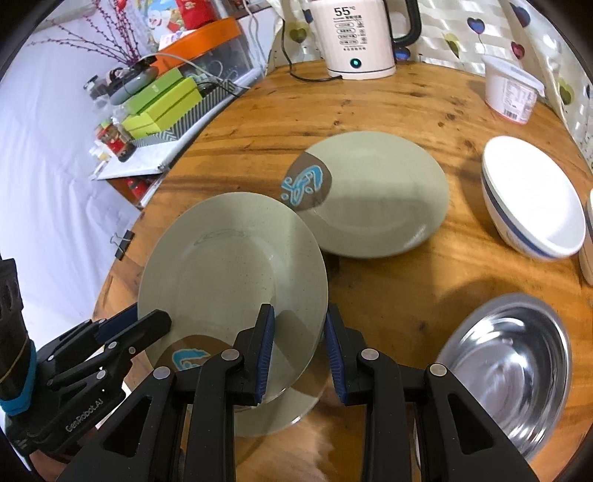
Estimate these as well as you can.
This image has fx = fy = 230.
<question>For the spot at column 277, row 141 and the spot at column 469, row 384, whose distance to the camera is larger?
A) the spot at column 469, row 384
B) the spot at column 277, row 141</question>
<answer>B)</answer>
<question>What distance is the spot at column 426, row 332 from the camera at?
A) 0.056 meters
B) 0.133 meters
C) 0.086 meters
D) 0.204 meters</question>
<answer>B)</answer>
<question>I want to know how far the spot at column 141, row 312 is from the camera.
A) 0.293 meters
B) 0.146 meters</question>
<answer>B)</answer>
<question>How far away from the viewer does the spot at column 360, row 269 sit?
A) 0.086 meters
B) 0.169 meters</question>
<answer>B)</answer>
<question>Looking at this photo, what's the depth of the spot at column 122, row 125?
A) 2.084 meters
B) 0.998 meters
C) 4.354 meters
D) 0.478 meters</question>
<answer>D)</answer>
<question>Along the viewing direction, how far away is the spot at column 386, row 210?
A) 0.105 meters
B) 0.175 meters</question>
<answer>B)</answer>
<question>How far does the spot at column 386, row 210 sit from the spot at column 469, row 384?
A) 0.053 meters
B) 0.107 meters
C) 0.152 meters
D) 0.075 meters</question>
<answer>C)</answer>
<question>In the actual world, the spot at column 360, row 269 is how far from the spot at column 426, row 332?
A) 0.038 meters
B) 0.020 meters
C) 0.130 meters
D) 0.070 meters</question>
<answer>D)</answer>
